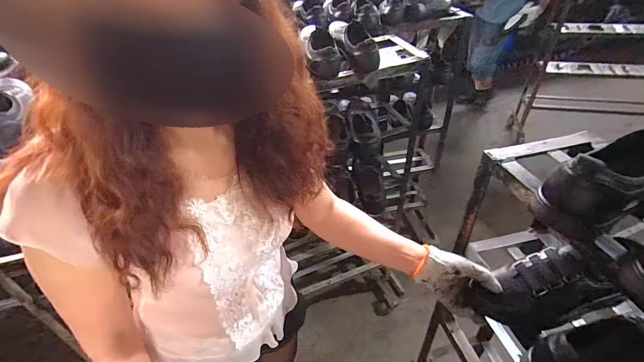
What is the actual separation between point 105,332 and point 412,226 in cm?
180.9

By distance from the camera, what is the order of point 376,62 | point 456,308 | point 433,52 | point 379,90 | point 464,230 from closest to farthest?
1. point 456,308
2. point 464,230
3. point 376,62
4. point 379,90
5. point 433,52

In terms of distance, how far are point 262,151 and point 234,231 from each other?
0.385ft

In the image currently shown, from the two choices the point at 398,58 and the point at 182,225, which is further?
the point at 398,58

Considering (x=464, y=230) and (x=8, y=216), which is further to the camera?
(x=464, y=230)

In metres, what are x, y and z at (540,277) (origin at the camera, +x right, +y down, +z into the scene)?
(0.352, 0.155, 0.540)

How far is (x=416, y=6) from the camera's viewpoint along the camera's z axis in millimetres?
1209

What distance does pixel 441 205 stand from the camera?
196.3 cm

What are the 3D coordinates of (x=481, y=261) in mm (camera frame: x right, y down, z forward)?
(313, 158, 657)

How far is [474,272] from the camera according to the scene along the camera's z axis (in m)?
0.55

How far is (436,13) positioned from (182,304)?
1.28 meters

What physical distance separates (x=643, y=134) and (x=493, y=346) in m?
0.85

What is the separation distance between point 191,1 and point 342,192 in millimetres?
942

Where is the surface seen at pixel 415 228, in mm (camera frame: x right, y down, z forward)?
(576, 290, 2065)

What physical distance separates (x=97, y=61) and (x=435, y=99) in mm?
1510

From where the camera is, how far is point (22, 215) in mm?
338

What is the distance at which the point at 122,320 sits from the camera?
50.7 centimetres

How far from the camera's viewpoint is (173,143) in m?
0.39

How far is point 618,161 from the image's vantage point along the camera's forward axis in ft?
1.30

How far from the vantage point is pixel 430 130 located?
5.300ft

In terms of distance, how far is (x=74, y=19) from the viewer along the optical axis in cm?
26.1

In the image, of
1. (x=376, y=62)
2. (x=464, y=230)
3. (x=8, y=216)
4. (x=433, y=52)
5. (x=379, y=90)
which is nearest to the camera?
(x=8, y=216)

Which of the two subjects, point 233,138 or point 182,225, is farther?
point 233,138
